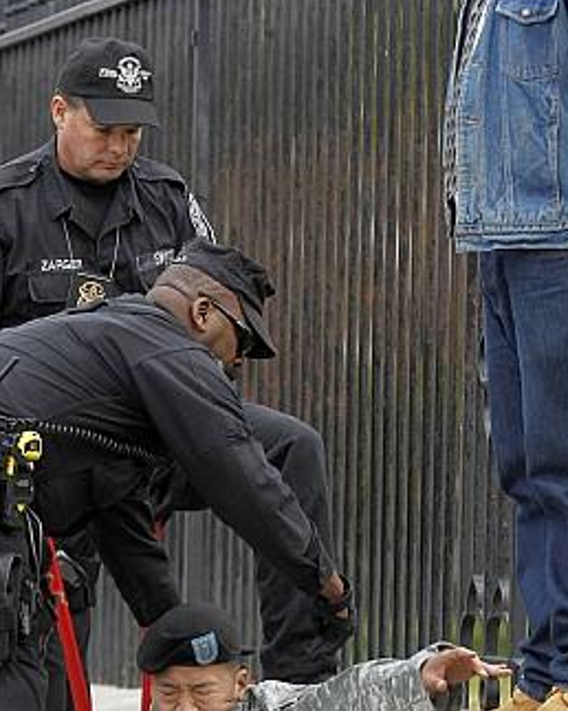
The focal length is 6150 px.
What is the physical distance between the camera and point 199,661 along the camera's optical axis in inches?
588

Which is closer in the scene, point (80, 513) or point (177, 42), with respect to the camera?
point (80, 513)

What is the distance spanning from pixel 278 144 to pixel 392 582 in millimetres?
2202

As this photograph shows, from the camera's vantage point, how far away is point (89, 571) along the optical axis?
16.6 m

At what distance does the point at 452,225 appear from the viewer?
14211 millimetres

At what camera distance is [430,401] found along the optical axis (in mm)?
16365

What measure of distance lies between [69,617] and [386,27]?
2.12 m

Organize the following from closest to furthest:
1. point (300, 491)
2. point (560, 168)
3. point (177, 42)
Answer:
point (560, 168)
point (300, 491)
point (177, 42)

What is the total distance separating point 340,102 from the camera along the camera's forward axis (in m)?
17.6

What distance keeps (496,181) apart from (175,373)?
1159mm

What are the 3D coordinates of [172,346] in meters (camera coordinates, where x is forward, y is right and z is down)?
(14.62, -0.26, -0.02)

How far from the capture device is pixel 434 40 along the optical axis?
1646cm

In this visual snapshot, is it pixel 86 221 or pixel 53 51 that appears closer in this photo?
pixel 86 221

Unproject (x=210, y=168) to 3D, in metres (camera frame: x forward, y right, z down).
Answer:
(19.44, -0.23, -0.59)

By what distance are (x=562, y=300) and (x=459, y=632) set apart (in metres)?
2.51

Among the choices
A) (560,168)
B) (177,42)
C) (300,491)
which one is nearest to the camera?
(560,168)

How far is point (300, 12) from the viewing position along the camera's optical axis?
59.6 ft

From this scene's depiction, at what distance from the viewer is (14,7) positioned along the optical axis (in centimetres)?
2276

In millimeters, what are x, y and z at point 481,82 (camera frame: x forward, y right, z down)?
(13768, 441, -611)

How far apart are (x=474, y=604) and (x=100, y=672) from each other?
5.49 metres

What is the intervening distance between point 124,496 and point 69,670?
1.24 m

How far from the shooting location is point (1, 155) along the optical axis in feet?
74.3
